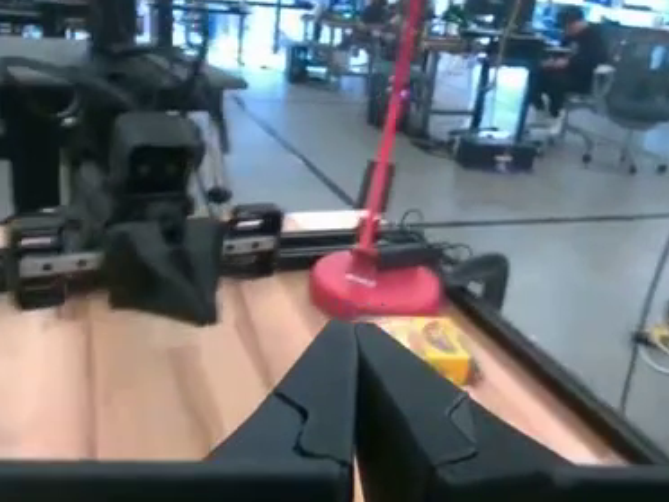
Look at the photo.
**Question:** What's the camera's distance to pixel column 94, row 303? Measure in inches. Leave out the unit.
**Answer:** 23.1

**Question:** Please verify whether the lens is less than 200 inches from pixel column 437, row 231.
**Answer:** yep

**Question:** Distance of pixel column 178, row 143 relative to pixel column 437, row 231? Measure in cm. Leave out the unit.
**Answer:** 286.0

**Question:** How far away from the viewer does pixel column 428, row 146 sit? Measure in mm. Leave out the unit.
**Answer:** 4606

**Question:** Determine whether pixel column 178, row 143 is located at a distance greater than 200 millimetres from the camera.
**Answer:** yep

